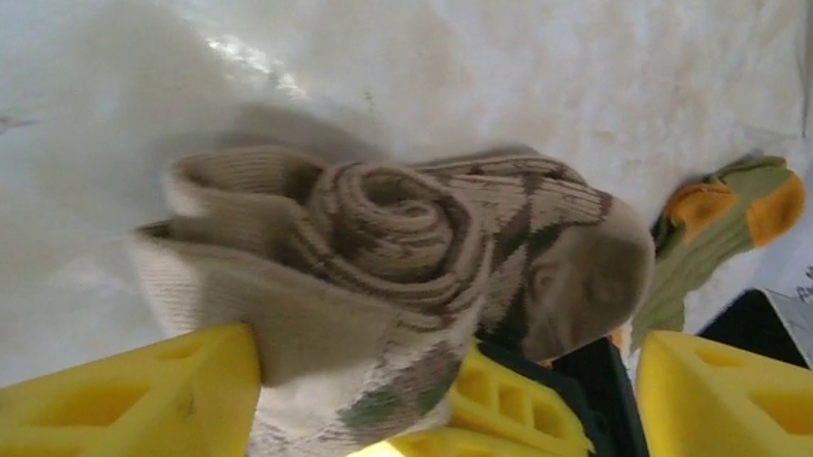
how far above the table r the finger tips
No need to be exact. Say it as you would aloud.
Five centimetres.

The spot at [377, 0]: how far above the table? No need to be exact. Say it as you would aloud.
Zero centimetres.

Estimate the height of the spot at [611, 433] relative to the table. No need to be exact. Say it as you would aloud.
Six centimetres.

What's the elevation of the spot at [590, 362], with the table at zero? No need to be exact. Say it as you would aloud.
Four centimetres.

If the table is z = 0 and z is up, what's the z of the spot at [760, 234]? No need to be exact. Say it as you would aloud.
Two centimetres.

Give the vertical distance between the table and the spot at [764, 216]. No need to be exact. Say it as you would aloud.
Two centimetres.

